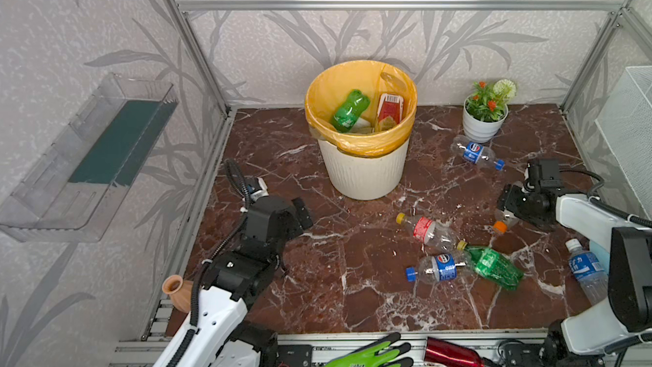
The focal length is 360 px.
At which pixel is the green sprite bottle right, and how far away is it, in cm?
(494, 265), 85.9 cm
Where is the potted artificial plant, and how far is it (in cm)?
(485, 110), 103.6 cm
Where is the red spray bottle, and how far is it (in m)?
(440, 352), 0.730 m
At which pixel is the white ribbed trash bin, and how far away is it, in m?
(354, 177), 0.904 m
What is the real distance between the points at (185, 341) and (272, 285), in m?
0.41
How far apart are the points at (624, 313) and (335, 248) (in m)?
0.62
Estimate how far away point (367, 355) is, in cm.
74.9
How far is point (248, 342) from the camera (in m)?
0.64
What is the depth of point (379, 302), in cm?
83.6
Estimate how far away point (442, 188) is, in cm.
103.1
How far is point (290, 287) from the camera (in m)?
0.86
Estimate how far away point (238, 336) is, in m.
0.65
